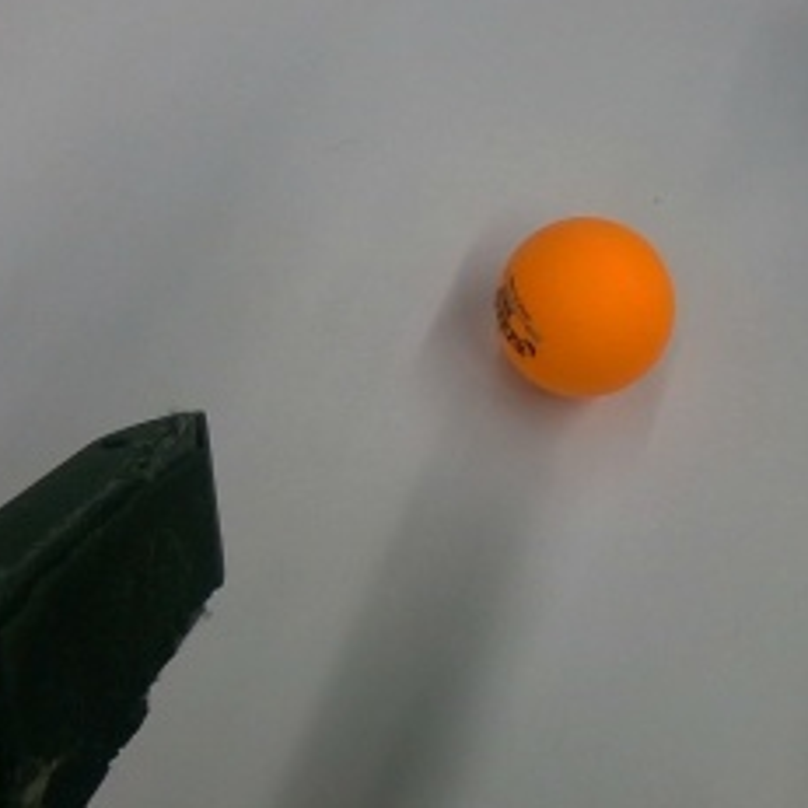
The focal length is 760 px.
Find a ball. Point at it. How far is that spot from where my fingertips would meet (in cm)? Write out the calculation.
Where the fingertips would meet: at (586, 438), depth ≈ 11.4 cm
Ball: at (585, 306), depth ≈ 15.8 cm
Ahead = object depth - fingertip depth = 15.8 - 11.4 = 4.4 cm
Right of the fingertips ≈ 0.4 cm
Down from the fingertips ≈ -2.5 cm
Distance = sqrt(ahead^2 + right^2 + down^2) = sqrt(4.4^2 + 0.4^2 + (-2.5)^2) = 5.1 cm
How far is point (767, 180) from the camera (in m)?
0.226
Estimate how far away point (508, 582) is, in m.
0.172
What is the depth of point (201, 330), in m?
0.181
